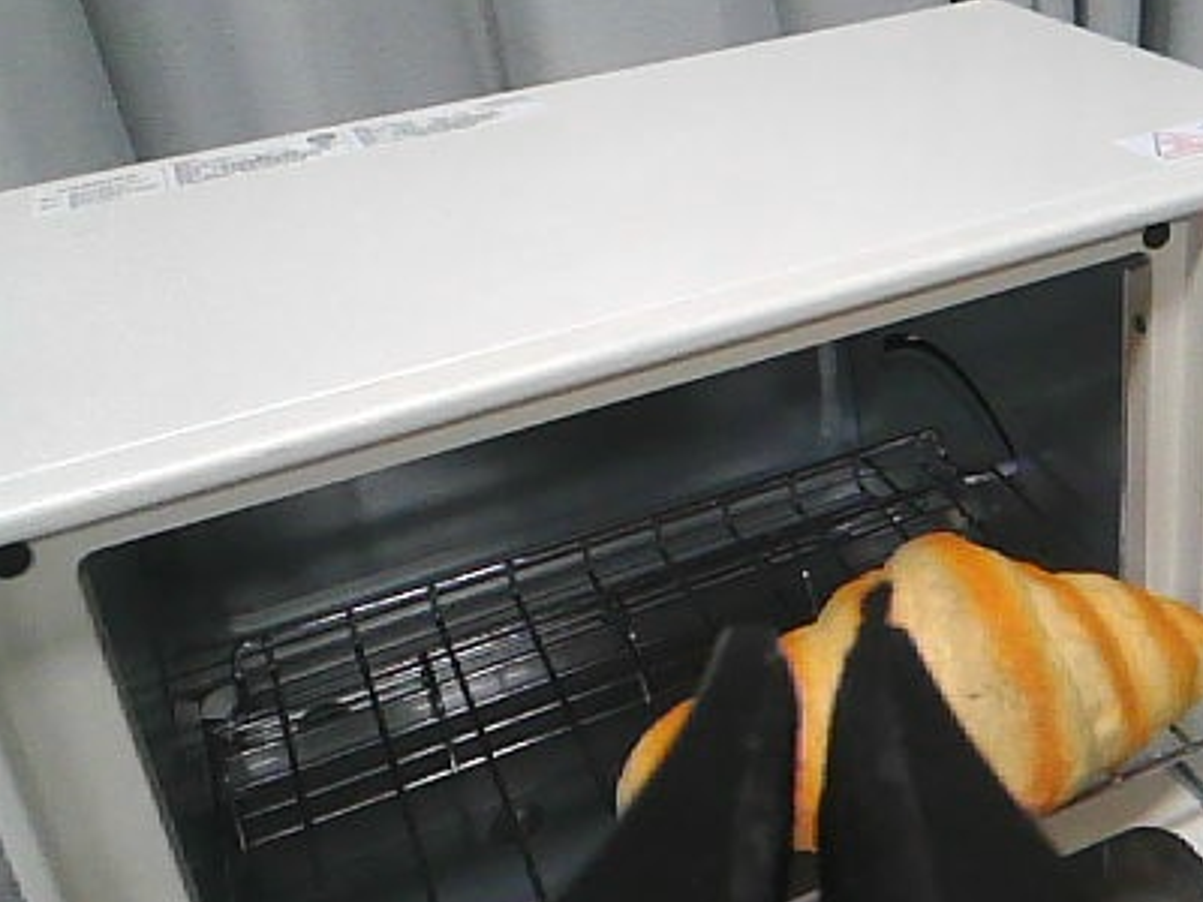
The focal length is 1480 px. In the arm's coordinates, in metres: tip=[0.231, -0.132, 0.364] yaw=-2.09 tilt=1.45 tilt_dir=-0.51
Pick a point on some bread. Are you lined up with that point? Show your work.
Bread: pixel (1063, 671)
Going straight down, the gripper lands: below the picture
Offset right in the picture: about 0.052 m
Offset up in the picture: about 0.176 m
Picture right, in the arm's axes = (cos(yaw), sin(yaw)) = (cos(-2.09), sin(-2.09)) = (-0.496, -0.868)
Picture up, in the arm's axes = (-sin(yaw), cos(yaw)) = (0.868, -0.496)
Move = offset right * picture right + offset up * picture up = 0.052 * (-0.496, -0.868) + 0.176 * (0.868, -0.496) = (0.127, -0.132) m
New position = tip + move = (0.231, -0.132) + (0.127, -0.132) = (0.358, -0.264) m
Length of the move = sqrt(0.127^2 + (-0.132)^2) = 0.183 m
Lined up (within 0.02 m)? 0.183 >= 0.02, so no
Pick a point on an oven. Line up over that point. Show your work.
Oven: pixel (362, 461)
Going straight down, the gripper lands: below the picture
Offset right in the picture: about -0.092 m
Offset up in the picture: about 0.164 m
Picture right, in the arm's axes = (cos(yaw), sin(yaw)) = (cos(-2.09), sin(-2.09)) = (-0.496, -0.868)
Picture up, in the arm's axes = (-sin(yaw), cos(yaw)) = (0.868, -0.496)
Move = offset right * picture right + offset up * picture up = -0.092 * (-0.496, -0.868) + 0.164 * (0.868, -0.496) = (0.188, -0.001) m
New position = tip + move = (0.231, -0.132) + (0.188, -0.001) = (0.419, -0.133) m
Length of the move = sqrt(0.188^2 + (-0.001)^2) = 0.188 m
Already lined up (within 0.02 m)? 0.188 >= 0.02, so no
